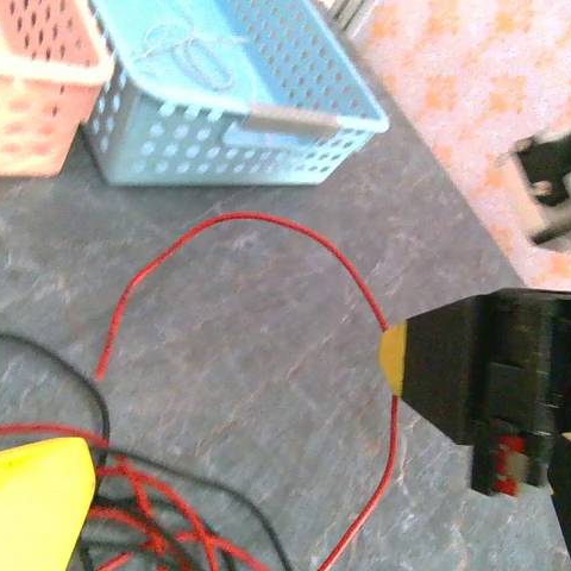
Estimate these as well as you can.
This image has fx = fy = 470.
Starting at the middle of the photo, does the path to the pink basket at (54, 46) head away from or towards the right border?
Answer:
away from
For a person standing where the camera is and facing the same way, which hand, left or right, is nearer to the pink basket at (54, 46)?
Answer:
left
